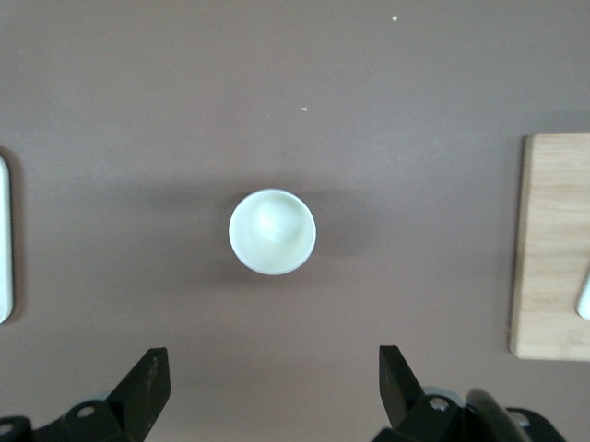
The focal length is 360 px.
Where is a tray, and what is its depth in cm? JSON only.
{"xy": [4, 238], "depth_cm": 41.8}
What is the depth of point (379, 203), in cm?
38.6
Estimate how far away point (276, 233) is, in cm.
36.1
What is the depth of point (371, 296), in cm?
40.0
